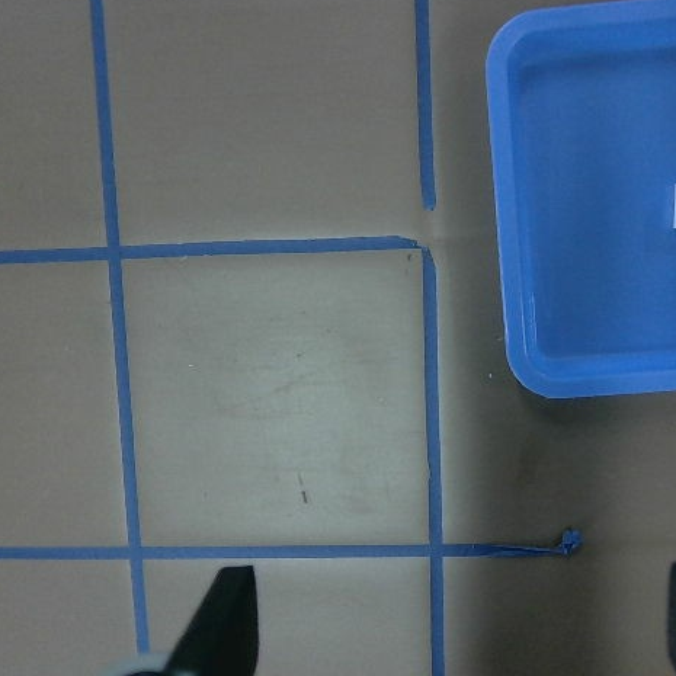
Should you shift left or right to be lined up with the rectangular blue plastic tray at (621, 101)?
Aligning the TCP with the rectangular blue plastic tray requires a shift to the right.
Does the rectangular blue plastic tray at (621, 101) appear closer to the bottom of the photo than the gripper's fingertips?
No.
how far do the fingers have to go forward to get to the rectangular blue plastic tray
Only counting the approach direction, the rectangular blue plastic tray is forward of the fingertip plane by 13.6 inches.
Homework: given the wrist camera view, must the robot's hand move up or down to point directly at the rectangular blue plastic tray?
In the camera picture, the jaws need to travel toward the rectangular blue plastic tray by going up.
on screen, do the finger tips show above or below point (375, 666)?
In the 2D image, the finger tips are above point (375, 666).
